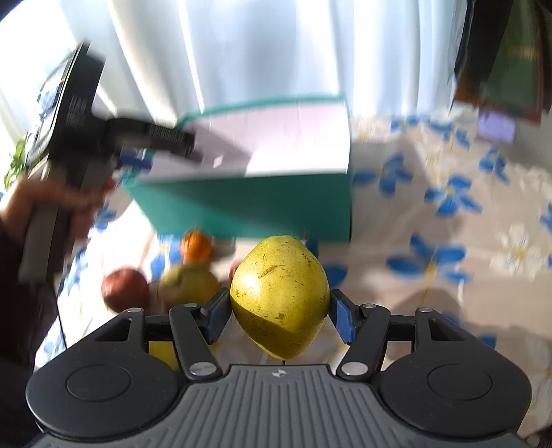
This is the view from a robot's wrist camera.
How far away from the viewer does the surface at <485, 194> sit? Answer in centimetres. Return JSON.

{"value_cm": 30.1}

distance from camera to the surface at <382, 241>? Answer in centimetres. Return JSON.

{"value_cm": 28.9}

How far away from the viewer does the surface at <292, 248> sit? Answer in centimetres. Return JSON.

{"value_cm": 12.0}

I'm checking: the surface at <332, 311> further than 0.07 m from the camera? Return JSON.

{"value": true}

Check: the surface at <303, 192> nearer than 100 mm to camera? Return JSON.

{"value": false}

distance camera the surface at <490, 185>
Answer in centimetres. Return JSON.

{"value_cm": 31.1}

